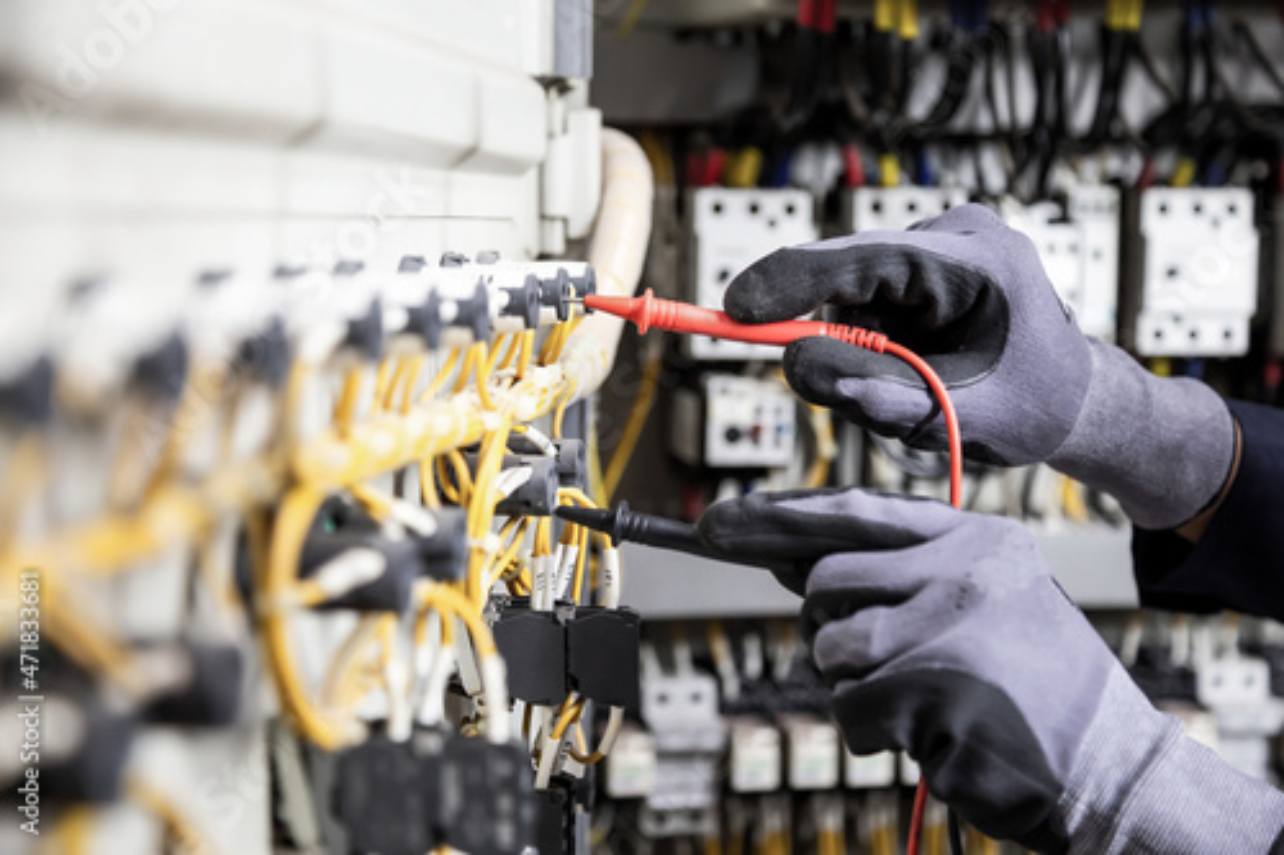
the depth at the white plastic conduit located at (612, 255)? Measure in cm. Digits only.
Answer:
87.5
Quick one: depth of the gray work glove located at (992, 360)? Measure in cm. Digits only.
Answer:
76.5
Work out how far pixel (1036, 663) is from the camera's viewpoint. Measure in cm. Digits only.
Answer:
65.4
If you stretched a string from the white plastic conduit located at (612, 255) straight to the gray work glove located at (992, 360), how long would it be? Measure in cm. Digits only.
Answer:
19.8
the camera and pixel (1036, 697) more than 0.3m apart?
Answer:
Yes
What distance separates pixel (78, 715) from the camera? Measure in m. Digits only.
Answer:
0.433
